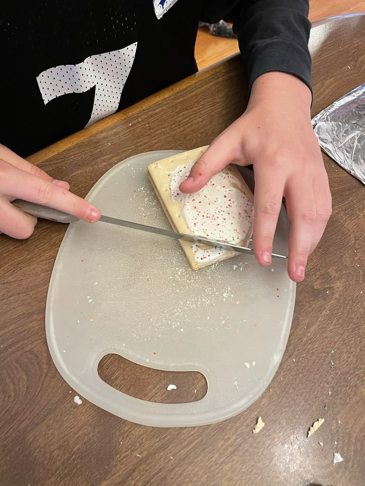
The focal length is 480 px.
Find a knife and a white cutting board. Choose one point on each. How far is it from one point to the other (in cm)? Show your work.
Knife: pixel (131, 225), depth ≈ 46.7 cm
White cutting board: pixel (162, 307), depth ≈ 45.2 cm
Gap in the image plane ≈ 8.3 cm
Depth gap = 46.7 − 45.2 = 1.5 cm
Straight-line distance = √(gap in the image plane² + depth gap²) = √(8.3² + 1.5²) = 8.4 cm
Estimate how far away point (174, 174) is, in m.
0.474
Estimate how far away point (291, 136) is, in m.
0.466
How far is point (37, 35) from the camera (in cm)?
43.4
